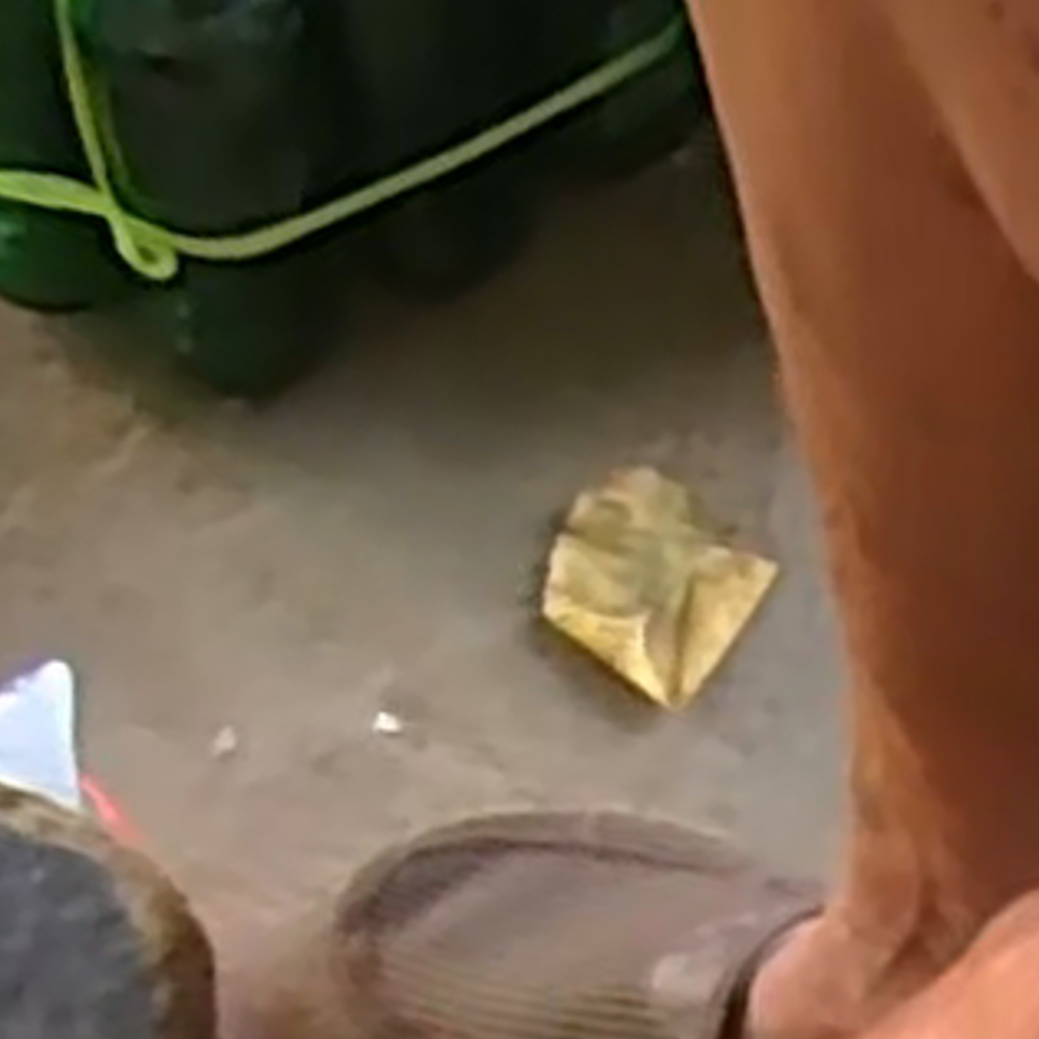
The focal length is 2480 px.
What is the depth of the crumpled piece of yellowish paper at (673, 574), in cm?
83.3
